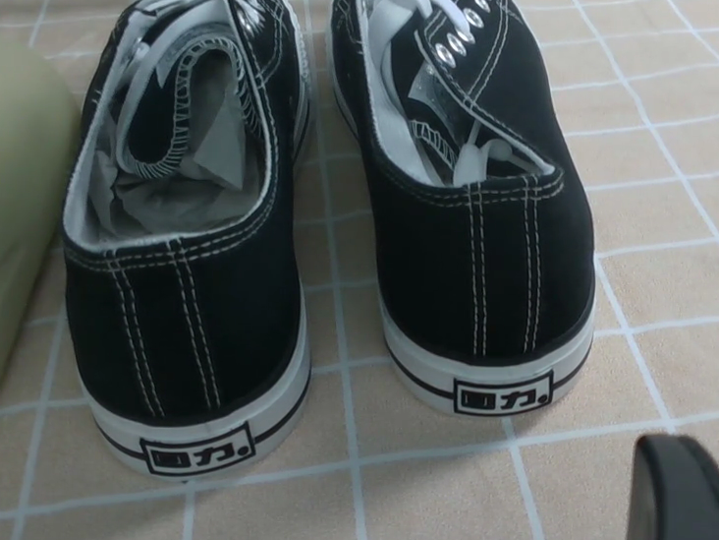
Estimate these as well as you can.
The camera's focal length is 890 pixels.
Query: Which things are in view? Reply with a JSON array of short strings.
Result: ["left shoe", "right shoe", "rounded green object", "dark object at lower right edge"]
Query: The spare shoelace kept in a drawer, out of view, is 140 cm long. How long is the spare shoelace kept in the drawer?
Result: 140 cm
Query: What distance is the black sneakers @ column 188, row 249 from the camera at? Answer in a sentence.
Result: From where the picture was taken, the black sneakers @ column 188, row 249 are about 22.8 cm away.
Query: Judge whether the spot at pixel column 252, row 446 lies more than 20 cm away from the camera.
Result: Yes.
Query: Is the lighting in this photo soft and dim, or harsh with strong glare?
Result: Soft and dim
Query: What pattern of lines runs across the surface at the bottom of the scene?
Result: A pale grid on beige
